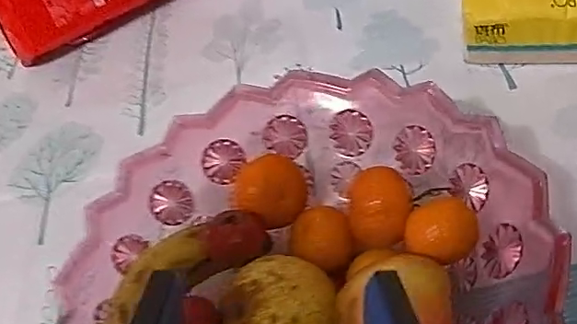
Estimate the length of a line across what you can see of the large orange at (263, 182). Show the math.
Real size ≈ 4.4 cm
Opposite edges: (240, 169), (303, 207)
Size in pixels = √((303 - 240)² + (207 - 169)²) = 74 px
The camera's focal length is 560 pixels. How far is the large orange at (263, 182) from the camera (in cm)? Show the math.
Distance from the camera = focal length × real size / size in pixels = 560 × 4.4 / 74 = 33.3 cm
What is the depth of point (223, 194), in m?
0.365
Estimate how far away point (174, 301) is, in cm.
10.9
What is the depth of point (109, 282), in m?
0.322
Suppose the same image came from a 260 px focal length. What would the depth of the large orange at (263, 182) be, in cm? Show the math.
Distance from the camera = focal length × real size / size in pixels = 260 × 4.4 / 74 = 15.5 cm
